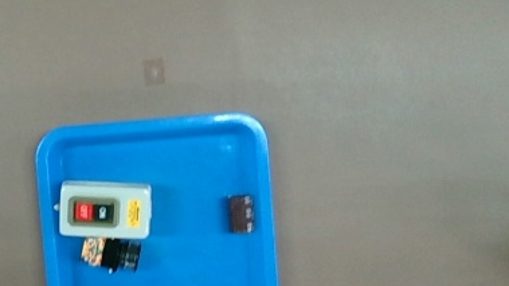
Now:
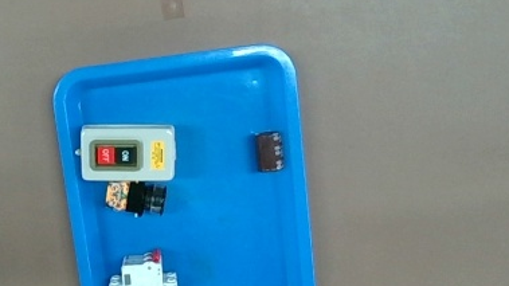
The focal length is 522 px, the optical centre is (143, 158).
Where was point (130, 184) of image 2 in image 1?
[106, 240]
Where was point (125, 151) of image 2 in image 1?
[103, 208]
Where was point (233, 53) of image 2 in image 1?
[209, 119]
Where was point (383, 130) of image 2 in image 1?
[349, 198]
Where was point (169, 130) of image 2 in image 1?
[146, 190]
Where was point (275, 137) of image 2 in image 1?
[247, 201]
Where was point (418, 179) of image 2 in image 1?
[382, 245]
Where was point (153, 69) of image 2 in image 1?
[133, 130]
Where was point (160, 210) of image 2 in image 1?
[134, 266]
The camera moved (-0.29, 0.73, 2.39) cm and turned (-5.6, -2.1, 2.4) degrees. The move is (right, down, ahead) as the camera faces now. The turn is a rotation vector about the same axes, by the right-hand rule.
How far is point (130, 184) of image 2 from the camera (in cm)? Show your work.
In image 1: (106, 240)
Lens distortion: small
Corrected for the turn = (106, 240) rotated by (5.6, 2.1, -2.4) degrees = (128, 189)
Disparity in y = 189 - 184 = 5 px, too small to triangulate
Depth by eye ≈ 57.3 cm
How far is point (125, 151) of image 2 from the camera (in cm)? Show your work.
In image 1: (103, 208)
Lens distortion: small
Corrected for the turn = (103, 208) rotated by (5.6, 2.1, -2.4) degrees = (123, 158)
Disparity in y = 158 - 151 = 7 px, too small to triangulate
Depth by eye ≈ 54.2 cm
